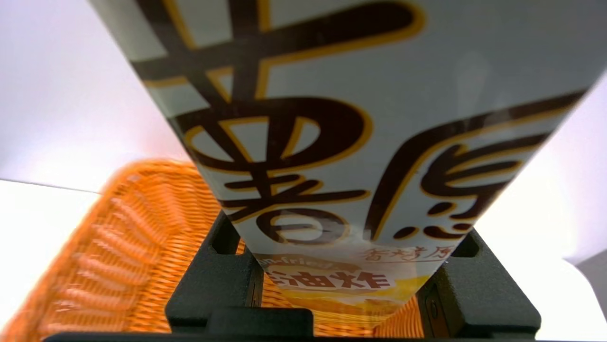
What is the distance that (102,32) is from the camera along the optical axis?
0.20 metres

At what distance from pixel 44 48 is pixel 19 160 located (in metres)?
0.20

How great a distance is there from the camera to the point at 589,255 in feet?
1.07

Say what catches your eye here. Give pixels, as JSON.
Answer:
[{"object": "carton", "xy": [341, 143]}]

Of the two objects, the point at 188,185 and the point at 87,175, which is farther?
the point at 87,175

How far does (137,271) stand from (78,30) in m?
0.21

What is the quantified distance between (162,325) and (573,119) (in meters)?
0.36

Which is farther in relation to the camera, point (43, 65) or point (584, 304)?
point (584, 304)

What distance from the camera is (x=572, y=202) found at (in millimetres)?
264

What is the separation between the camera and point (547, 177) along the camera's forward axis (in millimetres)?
246

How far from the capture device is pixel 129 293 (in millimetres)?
282

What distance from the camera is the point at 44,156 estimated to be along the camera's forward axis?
33.2 centimetres

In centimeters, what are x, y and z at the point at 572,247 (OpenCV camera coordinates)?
(27.8, 7.7, 31.8)

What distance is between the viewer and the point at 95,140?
0.969 ft

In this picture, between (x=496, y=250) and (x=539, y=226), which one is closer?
(x=539, y=226)

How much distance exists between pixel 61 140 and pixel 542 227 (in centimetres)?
48.4

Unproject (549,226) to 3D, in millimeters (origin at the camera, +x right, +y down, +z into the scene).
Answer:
(236, 52, 295)

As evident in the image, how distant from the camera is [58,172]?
1.156 ft
